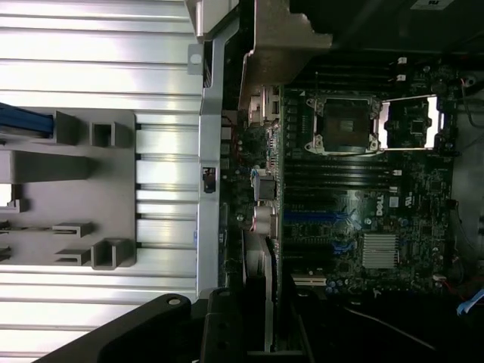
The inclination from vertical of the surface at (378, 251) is 88 degrees.
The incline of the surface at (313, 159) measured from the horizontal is 1 degree.
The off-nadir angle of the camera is 3 degrees.
